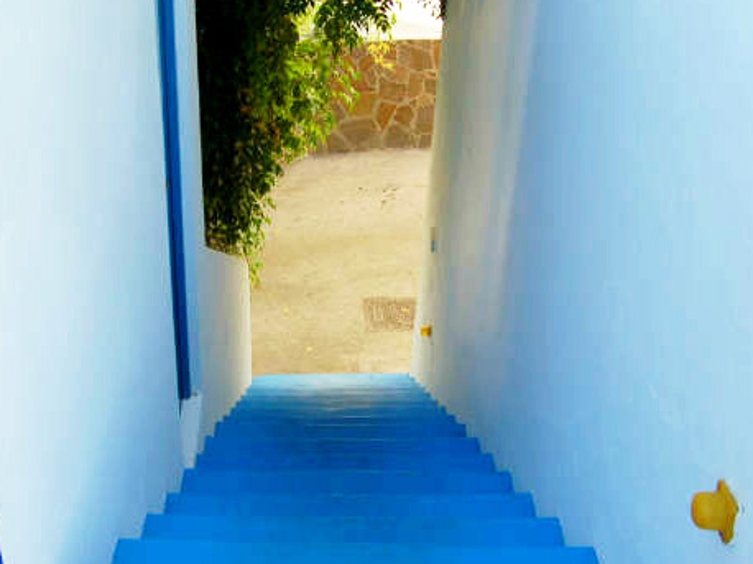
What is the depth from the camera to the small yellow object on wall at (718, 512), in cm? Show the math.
Edges: (722, 479), (722, 543)
Physical size across the line of sight ≈ 12.3 cm
Size in the image = 543 - 479 = 64 px
Focal length ≈ 1000 px
Depth = focal length * physical size / size in the image = 1000 * 12.3 / 64 = 192.2 cm
